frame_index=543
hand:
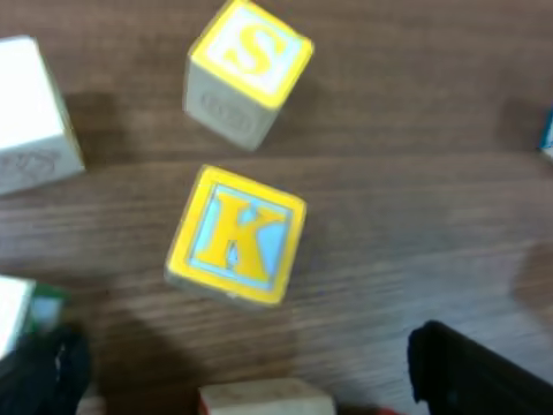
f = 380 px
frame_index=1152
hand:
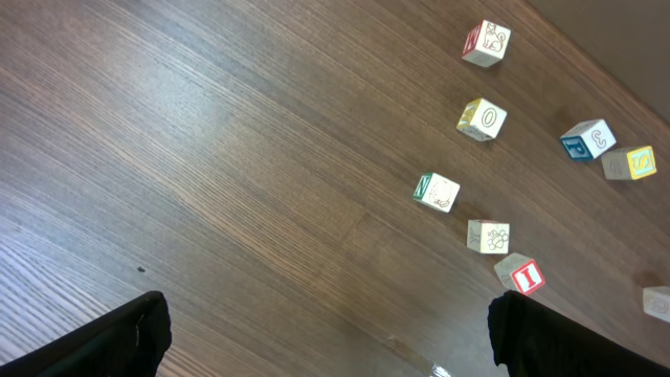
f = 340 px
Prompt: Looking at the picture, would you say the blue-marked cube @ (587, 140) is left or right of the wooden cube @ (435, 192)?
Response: right

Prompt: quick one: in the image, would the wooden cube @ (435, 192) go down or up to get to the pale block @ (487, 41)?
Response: up

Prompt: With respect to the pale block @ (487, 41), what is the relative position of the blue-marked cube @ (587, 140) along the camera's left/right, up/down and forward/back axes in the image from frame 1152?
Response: right: 111 millimetres / down: 95 millimetres / forward: 16 millimetres

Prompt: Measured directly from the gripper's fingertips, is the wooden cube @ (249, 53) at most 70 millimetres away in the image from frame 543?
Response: no

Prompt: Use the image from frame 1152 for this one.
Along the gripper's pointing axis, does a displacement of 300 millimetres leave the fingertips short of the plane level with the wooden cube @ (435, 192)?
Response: no

